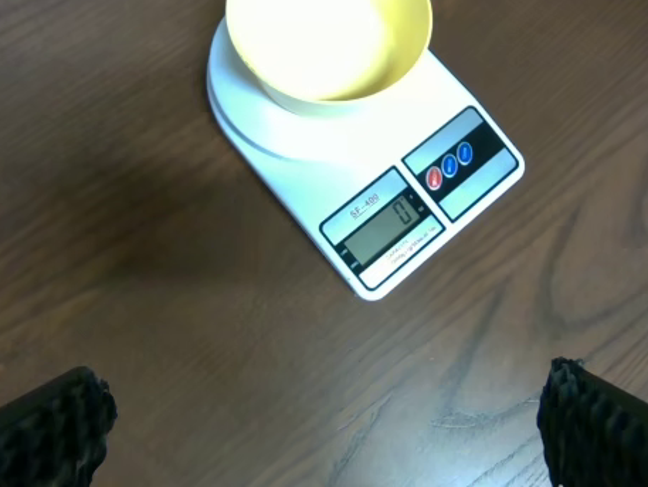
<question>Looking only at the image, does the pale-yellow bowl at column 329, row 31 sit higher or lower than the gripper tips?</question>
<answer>In the image, the pale-yellow bowl at column 329, row 31 appears higher than the gripper tips.</answer>
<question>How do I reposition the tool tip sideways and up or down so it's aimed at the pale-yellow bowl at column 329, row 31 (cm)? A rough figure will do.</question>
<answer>Approximately 0cm right and 6cm up.</answer>
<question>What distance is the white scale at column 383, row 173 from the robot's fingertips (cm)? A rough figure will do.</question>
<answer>23cm in a straight line.</answer>
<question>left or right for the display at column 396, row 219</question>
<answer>That's right.</answer>
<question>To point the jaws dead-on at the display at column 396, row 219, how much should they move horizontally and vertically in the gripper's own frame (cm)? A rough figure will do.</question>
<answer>You'd move 5cm right and 5cm down.</answer>
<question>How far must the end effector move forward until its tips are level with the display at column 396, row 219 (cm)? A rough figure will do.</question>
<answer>It's 21cm.</answer>
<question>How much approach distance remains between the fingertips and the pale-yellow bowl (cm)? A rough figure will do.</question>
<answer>About 26cm.</answer>
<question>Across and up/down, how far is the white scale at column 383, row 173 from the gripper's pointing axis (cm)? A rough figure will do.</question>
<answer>Shift 4cm right and 3cm down.</answer>
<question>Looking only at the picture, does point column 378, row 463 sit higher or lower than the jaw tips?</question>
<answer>In the picture, point column 378, row 463 appears lower than the jaw tips.</answer>
